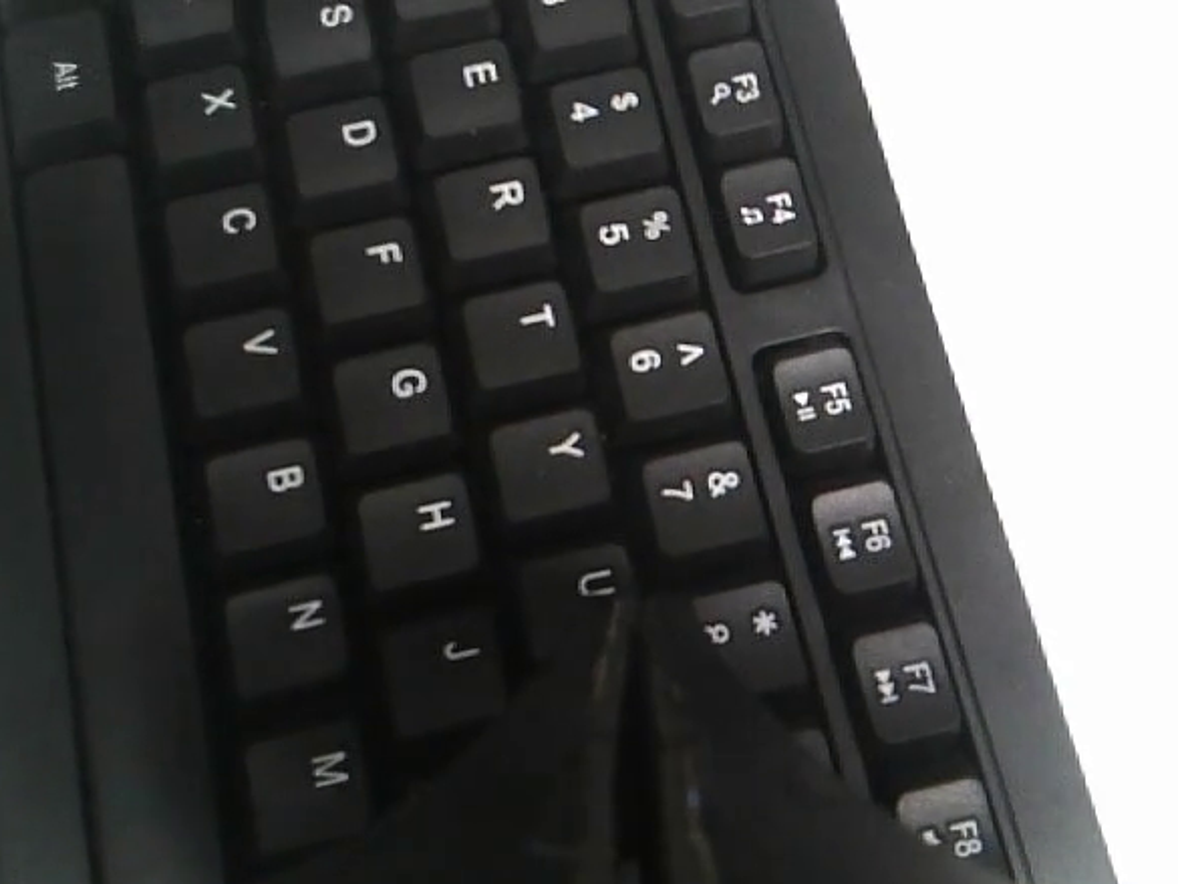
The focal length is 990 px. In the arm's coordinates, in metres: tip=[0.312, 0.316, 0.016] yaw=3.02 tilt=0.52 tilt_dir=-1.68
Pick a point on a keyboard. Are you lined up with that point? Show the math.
Keyboard: at (383, 262)
Going straight down, the gripper lands at: (632, 715)
Error right in the image ≈ -0.035 m
Error up in the image ≈ 0.061 m
Image right, in the arm's axes = (cos(yaw), sin(yaw)) = (cos(3.02), sin(3.02)) = (-0.993, 0.121)
Image up, in the arm's axes = (-sin(yaw), cos(yaw)) = (-0.121, -0.993)
Move = error right × image right + error up × image up = -0.035 × (-0.993, 0.121) + 0.061 × (-0.121, -0.993) = (0.027, -0.065) m
Target = tip + move = (0.312, 0.316) + (0.027, -0.065) = (0.339, 0.251) m
Length of the move = √(0.027² + (-0.065)²) = 0.070 m
Lined up (within 0.02 m)? 0.070 ≥ 0.02, so no
